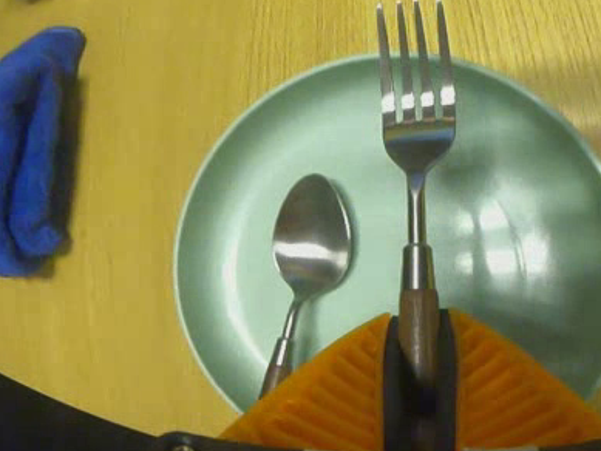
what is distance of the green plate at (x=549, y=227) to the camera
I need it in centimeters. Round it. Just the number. 18
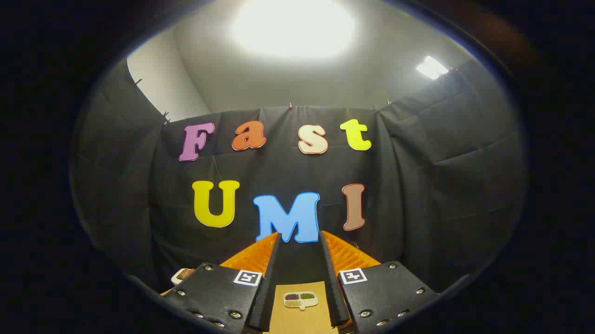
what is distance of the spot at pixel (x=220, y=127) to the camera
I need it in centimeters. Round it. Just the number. 72
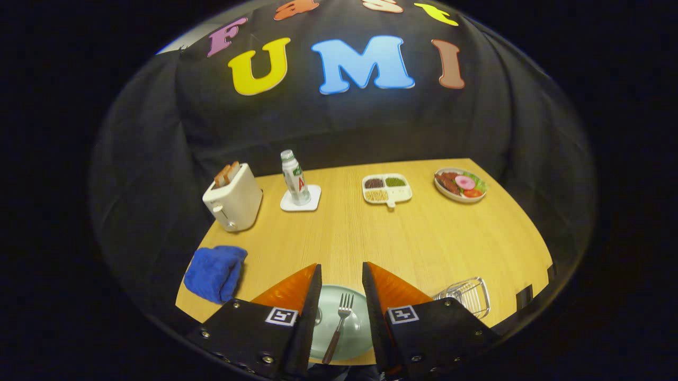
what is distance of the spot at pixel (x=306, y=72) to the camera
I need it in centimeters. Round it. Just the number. 42
